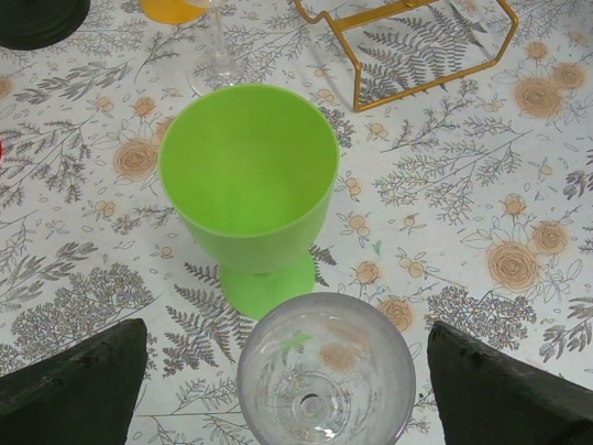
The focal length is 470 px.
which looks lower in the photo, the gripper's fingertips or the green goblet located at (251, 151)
The gripper's fingertips
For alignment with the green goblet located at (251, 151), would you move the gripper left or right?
Left
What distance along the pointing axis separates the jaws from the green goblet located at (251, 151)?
142 mm
